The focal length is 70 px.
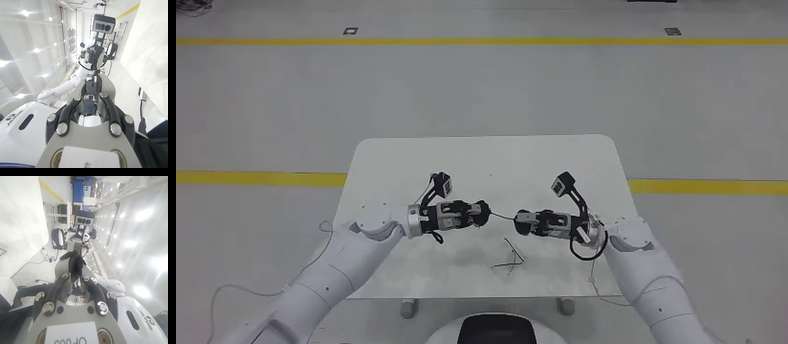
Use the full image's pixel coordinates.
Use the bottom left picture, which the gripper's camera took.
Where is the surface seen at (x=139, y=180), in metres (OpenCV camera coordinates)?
(2.769, -4.062, 3.870)

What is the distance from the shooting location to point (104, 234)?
6.528 metres

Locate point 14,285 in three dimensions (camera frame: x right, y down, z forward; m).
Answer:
(-0.651, 0.239, 0.605)

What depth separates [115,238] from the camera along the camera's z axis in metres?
5.564

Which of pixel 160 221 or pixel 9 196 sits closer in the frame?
pixel 9 196

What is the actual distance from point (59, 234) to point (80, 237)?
2.107 m

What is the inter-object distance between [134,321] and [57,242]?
2.291 metres

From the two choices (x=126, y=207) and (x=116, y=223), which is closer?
(x=126, y=207)

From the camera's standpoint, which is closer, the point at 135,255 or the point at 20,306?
the point at 20,306

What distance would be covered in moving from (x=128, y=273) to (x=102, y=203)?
221.14 inches

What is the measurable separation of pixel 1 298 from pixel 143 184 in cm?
620.5

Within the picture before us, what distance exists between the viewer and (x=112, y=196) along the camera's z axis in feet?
17.375

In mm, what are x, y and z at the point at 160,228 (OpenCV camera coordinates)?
(3242, -1374, 3371)

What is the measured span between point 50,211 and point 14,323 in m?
2.461

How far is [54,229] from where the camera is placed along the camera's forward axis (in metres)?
2.427

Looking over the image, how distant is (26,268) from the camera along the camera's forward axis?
116.9cm

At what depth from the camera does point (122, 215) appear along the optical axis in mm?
5032

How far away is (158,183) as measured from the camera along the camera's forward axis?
3.473m

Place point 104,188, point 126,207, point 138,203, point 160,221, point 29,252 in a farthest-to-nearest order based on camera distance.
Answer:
point 104,188, point 126,207, point 138,203, point 160,221, point 29,252

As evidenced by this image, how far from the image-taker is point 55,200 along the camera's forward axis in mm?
2291

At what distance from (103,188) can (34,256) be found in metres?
6.989

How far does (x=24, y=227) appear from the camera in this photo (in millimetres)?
300

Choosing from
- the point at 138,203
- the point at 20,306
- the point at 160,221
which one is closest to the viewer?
the point at 20,306
